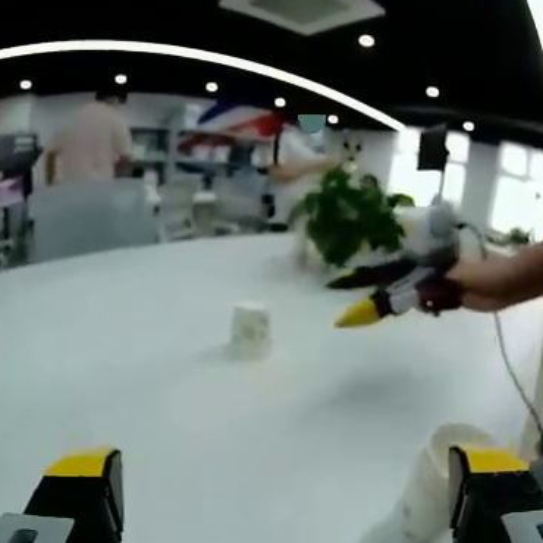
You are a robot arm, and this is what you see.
### For this image, determine the depth of the white paper cup at (251, 335). Use inches.
18.2

### Give me the range from the camera to the green plant at (348, 216). Use inches.
28.0

### How much is the width of the white paper cup at (251, 335)? Use inches.
2.3

